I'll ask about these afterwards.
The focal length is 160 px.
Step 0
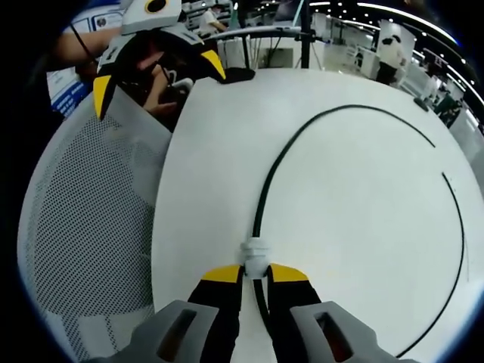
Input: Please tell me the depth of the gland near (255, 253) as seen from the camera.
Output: Estimated at 0.115 meters.
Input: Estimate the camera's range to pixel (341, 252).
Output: Roughly 0.129 meters from the viewpoint.
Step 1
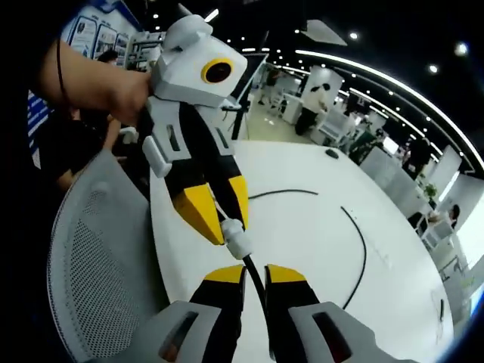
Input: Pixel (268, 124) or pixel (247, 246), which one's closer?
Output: Pixel (247, 246) is the nearer one.
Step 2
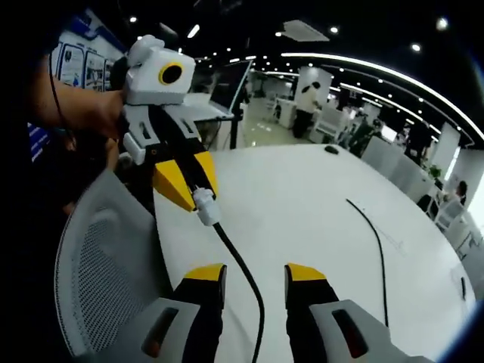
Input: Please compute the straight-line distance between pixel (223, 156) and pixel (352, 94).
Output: roughly 3.776 meters
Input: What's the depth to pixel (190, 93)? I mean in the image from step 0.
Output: It's about 0.338 meters away.
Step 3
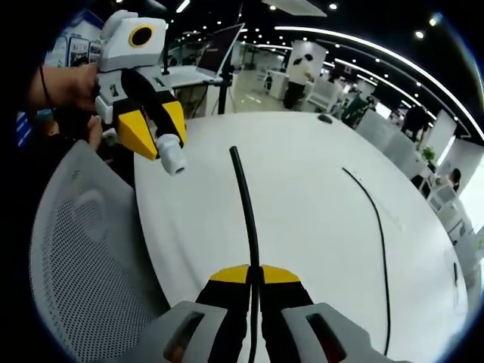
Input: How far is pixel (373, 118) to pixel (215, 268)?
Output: Looks like 1.251 meters.
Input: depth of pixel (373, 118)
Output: That's 0.794 meters.
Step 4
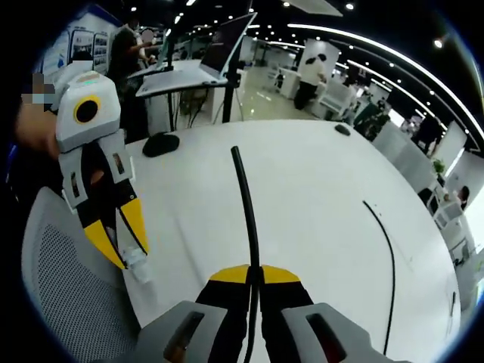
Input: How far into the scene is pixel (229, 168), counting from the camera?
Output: 0.356 meters.
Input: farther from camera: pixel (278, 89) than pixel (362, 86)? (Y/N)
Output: Y.
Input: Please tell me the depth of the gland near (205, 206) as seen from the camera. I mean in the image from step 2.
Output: I'd estimate 0.124 meters.
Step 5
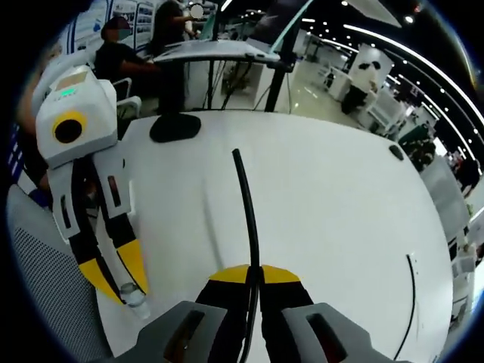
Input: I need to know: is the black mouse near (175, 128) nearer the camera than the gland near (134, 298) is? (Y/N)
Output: N.
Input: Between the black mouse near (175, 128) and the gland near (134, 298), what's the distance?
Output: About 0.263 meters, straight-line.
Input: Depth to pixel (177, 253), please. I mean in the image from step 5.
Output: Looks like 0.161 meters.
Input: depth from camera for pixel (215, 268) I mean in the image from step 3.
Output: 0.210 meters or so.
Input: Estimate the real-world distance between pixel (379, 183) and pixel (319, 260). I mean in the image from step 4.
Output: Approximately 0.475 meters.
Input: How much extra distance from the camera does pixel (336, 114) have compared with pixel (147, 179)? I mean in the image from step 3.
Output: 2.255 meters farther.
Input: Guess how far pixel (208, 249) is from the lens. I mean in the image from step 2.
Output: It's about 0.289 meters away.
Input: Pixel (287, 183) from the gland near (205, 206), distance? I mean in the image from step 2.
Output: Straight line: 0.431 meters.
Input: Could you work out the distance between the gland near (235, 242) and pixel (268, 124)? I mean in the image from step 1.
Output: ~3.882 meters
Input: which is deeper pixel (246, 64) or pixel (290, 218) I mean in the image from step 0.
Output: Pixel (246, 64) is further away.
